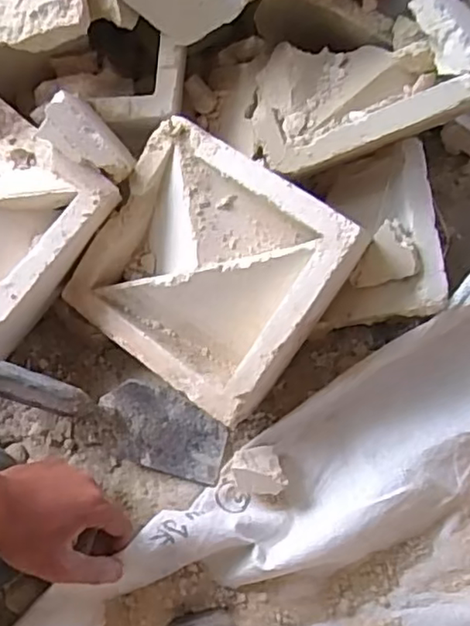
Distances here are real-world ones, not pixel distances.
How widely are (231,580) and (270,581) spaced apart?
34 mm

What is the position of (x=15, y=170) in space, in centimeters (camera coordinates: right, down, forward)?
(-19.2, -12.5, 52.3)

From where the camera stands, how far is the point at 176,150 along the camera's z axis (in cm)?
52.1

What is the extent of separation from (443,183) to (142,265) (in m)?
0.355

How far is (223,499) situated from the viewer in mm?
563

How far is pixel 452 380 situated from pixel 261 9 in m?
0.408

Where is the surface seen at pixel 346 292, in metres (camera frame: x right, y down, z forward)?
(0.104, -0.019, 0.587)

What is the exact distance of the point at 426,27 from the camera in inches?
20.16

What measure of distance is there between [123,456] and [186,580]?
119 mm

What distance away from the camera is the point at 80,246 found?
529mm

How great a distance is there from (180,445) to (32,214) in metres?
0.247

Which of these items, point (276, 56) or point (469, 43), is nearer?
point (469, 43)

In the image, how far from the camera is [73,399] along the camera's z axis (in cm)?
50.4

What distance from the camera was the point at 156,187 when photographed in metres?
0.535

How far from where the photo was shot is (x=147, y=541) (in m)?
0.499

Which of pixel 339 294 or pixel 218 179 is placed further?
pixel 339 294

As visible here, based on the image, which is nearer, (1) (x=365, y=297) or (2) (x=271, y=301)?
(2) (x=271, y=301)

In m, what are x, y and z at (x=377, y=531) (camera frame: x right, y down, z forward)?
(0.124, 0.192, 0.553)

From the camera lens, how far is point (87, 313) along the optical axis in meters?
0.557

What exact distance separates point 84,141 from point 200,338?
0.200 meters

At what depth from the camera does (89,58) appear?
1.930 ft
